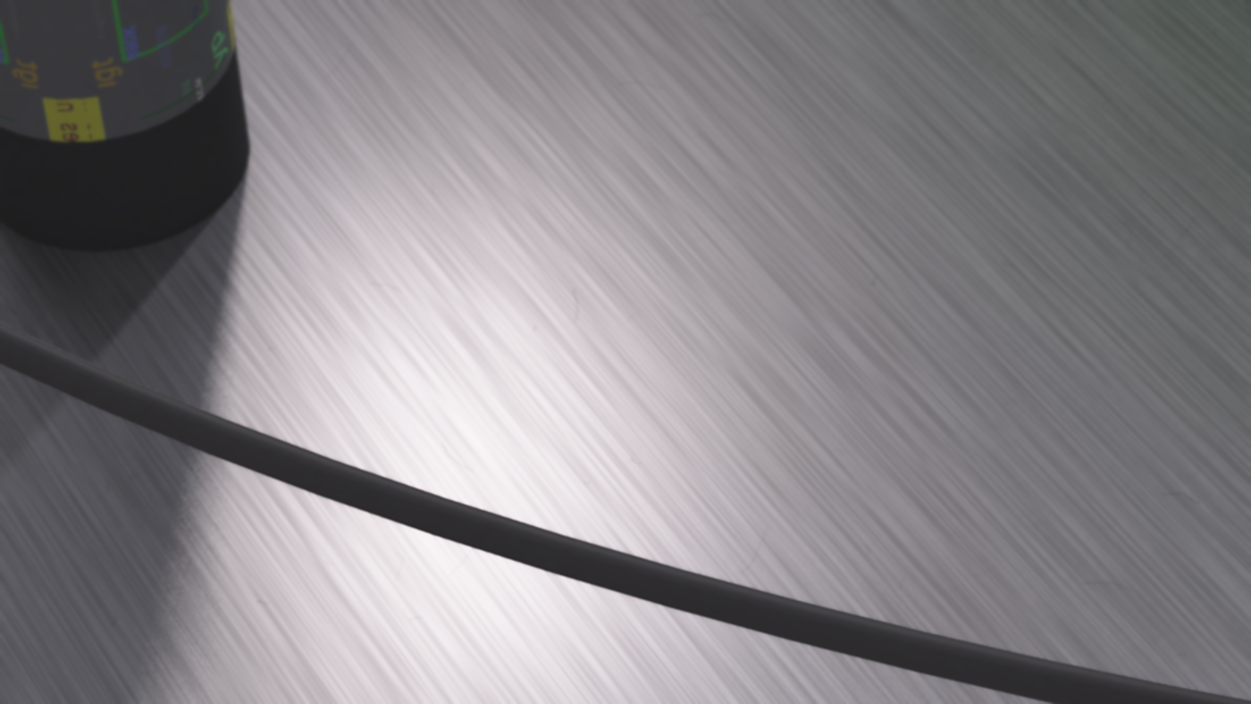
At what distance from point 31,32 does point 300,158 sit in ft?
0.338

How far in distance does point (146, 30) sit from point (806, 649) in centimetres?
23.5

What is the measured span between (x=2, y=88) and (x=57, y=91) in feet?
0.054

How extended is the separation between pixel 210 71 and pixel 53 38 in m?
0.050

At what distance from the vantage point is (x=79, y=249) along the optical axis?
99.1 cm

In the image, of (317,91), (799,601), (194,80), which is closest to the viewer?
(799,601)

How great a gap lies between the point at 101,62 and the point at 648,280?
155mm

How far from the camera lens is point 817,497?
919 millimetres

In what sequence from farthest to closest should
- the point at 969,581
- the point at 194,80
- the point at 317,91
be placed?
the point at 317,91 > the point at 194,80 > the point at 969,581

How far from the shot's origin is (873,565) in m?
0.902

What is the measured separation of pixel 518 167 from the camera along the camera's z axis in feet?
3.311

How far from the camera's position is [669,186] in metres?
1.002

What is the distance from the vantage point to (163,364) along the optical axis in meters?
0.960

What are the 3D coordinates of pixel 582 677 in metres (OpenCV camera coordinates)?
(-0.010, 0.078, 0.880)

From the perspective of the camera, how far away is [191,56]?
0.961 metres

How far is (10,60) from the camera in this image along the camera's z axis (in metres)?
0.947

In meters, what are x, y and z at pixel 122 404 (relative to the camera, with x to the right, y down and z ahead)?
(-0.085, 0.009, 0.618)

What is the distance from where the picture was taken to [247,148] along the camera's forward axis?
39.81 inches

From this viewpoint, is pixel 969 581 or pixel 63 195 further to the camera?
pixel 63 195

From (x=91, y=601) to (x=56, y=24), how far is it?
0.489ft

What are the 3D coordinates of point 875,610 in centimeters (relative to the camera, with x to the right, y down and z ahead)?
(6.1, 6.3, 89.1)
